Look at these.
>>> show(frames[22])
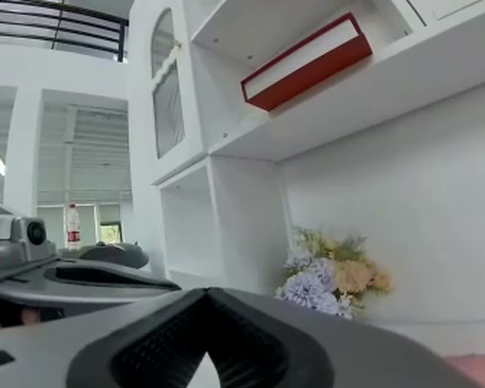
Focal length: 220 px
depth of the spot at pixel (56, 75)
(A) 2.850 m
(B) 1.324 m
B

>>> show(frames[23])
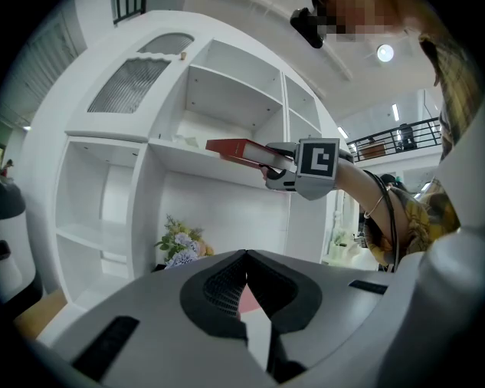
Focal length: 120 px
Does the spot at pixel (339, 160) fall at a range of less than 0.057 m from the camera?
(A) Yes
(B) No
B

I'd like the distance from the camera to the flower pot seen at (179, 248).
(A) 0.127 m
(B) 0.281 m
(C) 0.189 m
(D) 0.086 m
B

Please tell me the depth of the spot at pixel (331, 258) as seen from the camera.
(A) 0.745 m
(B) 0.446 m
A

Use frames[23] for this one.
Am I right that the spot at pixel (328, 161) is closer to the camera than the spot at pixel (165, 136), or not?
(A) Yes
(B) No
A

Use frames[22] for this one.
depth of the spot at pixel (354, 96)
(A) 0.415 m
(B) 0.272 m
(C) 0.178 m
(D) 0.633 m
B

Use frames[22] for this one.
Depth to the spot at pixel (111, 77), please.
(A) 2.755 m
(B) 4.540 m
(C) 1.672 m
C

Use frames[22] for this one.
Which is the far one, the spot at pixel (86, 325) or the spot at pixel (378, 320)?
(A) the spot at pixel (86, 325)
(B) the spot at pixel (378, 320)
B

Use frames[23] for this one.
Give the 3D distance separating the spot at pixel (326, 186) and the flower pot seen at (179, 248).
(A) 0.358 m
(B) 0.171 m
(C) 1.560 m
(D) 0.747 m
A

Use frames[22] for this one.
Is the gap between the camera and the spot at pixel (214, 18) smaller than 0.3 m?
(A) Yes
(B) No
B

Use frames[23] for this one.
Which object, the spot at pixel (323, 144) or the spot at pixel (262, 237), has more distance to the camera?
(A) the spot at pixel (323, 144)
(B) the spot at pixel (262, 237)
B

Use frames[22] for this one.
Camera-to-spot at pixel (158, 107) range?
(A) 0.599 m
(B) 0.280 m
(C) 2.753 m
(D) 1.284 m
A

